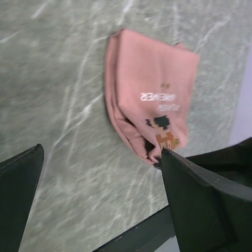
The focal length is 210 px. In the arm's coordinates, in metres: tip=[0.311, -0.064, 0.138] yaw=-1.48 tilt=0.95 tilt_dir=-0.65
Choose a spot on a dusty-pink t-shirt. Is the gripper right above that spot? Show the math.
Dusty-pink t-shirt: at (152, 100)
Spot straight below the gripper: (29, 122)
Offset right in the image: about 0.207 m
Offset up in the image: about 0.015 m
Image right, in the arm's axes = (cos(yaw), sin(yaw)) = (cos(-1.48), sin(-1.48)) = (0.091, -0.996)
Image up, in the arm's axes = (-sin(yaw), cos(yaw)) = (0.996, 0.091)
Move = offset right * image right + offset up * image up = 0.207 * (0.091, -0.996) + 0.015 * (0.996, 0.091) = (0.034, -0.205) m
New position = tip + move = (0.311, -0.064) + (0.034, -0.205) = (0.345, -0.269) m
Length of the move = sqrt(0.034^2 + (-0.205)^2) = 0.208 m
Lined up (within 0.02 m)? 0.208 >= 0.02, so no
